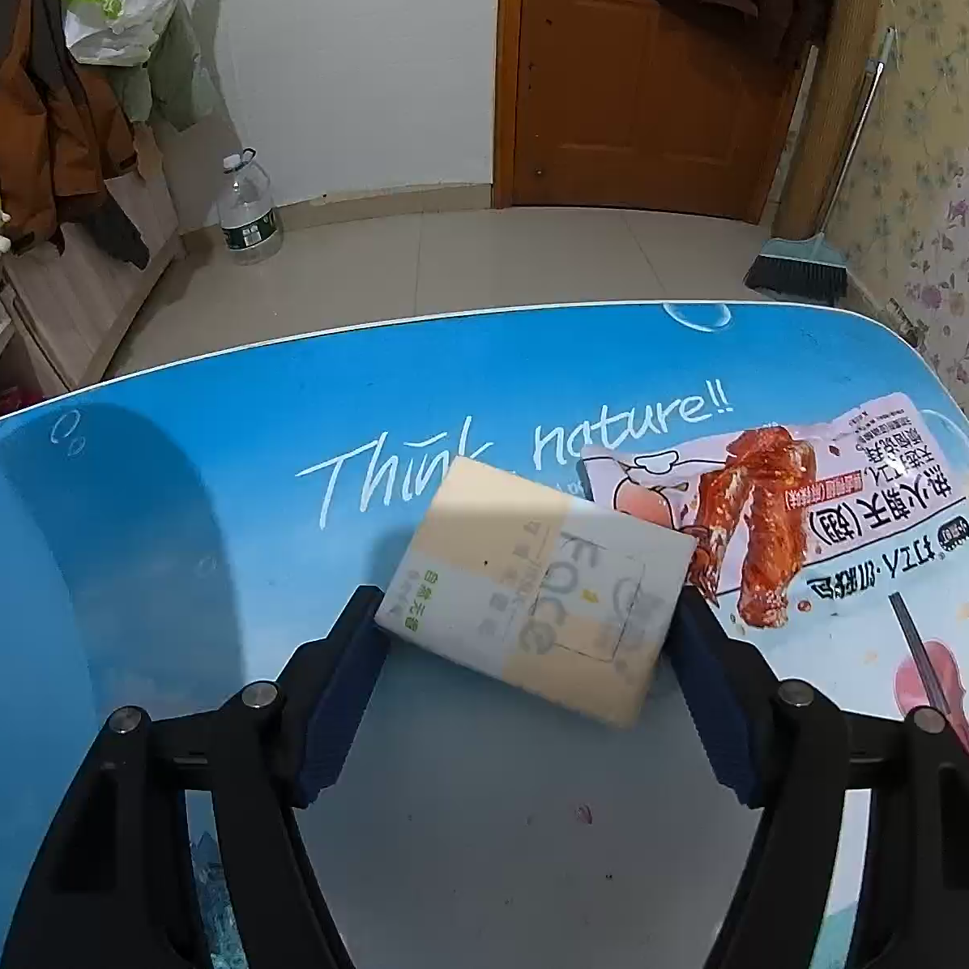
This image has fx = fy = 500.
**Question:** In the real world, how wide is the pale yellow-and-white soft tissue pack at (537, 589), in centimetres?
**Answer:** 6 cm

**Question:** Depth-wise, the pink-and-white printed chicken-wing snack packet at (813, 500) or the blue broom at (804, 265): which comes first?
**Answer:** the pink-and-white printed chicken-wing snack packet

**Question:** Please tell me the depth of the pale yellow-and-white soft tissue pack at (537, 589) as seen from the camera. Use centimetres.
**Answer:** 11 cm

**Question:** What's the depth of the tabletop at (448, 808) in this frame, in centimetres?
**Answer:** 10 cm

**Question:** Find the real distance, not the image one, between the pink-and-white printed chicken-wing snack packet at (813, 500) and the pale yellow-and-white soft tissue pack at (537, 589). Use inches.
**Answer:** 4 in

